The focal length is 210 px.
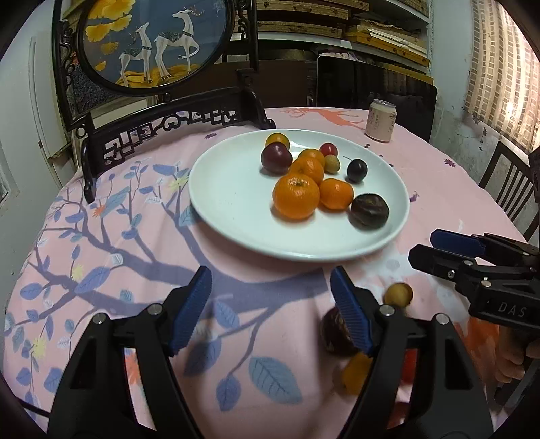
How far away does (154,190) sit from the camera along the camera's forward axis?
9.91 inches

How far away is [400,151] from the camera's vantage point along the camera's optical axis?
0.369 metres

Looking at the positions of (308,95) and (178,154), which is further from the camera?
(308,95)

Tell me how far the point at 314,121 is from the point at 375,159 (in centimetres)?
25.2

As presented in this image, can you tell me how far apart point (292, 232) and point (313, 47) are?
4.238ft

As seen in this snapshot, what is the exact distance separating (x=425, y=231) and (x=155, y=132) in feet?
1.532

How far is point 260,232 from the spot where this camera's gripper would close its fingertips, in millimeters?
67

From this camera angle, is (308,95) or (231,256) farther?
(308,95)

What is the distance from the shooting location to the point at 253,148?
0.992ft

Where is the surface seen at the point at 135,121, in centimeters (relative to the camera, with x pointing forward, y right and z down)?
(29.3, -24.5, -16.9)

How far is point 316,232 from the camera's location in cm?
19.6

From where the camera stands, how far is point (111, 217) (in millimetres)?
217

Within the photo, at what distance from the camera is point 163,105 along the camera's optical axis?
30.9cm

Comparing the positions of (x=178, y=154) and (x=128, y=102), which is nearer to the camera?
(x=178, y=154)

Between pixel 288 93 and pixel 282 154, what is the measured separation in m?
0.959

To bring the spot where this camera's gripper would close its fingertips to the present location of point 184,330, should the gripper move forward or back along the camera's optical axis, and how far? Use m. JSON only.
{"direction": "back", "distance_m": 0.057}

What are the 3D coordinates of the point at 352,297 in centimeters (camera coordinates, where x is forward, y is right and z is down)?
(8.5, 3.8, 3.8)

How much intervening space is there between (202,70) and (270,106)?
0.792 meters

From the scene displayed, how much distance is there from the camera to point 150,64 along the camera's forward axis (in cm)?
24.5

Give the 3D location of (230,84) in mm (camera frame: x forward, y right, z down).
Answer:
(926, -209, -679)

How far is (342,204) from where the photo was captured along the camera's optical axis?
204 mm

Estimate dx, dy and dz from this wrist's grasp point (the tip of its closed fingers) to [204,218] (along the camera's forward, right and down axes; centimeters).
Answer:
(3.4, -5.3, -3.1)

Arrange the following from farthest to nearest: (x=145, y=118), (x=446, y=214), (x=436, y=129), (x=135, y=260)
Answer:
(x=436, y=129)
(x=145, y=118)
(x=446, y=214)
(x=135, y=260)

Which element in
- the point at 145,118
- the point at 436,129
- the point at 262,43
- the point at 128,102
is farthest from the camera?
the point at 436,129

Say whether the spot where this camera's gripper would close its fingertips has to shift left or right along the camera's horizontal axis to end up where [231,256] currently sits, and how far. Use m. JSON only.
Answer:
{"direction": "left", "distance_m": 0.034}

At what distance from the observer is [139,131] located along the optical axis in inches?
12.27

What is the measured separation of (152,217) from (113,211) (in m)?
0.080
